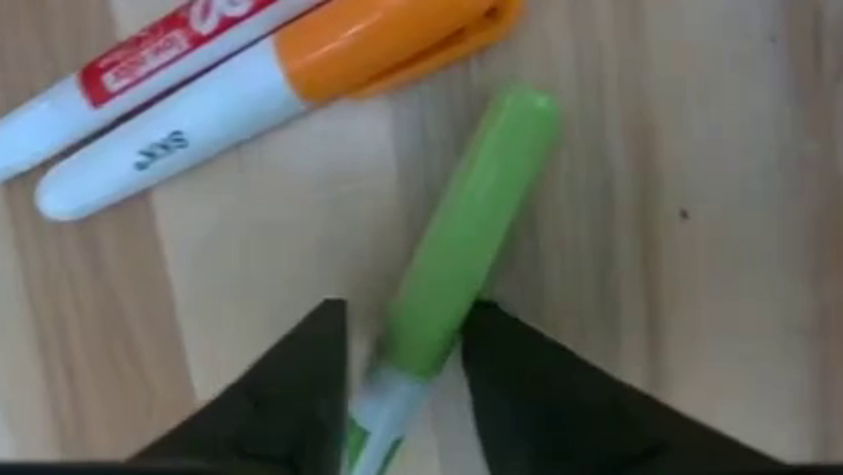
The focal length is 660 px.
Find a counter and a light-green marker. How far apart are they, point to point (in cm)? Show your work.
Counter: pixel (837, 151), depth ~ 9.1 cm
Light-green marker: pixel (455, 253), depth ~ 9.6 cm
Offset across the image ~ 5.5 cm
Depth offset = 9.6 - 9.1 = 0.5 cm
Total distance = sqrt(offset across the image**2 + depth offset**2) = sqrt(5.5**2 + 0.5**2) = 5.5 cm
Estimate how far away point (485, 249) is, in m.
0.095
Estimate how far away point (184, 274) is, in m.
0.113
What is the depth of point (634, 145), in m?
0.096
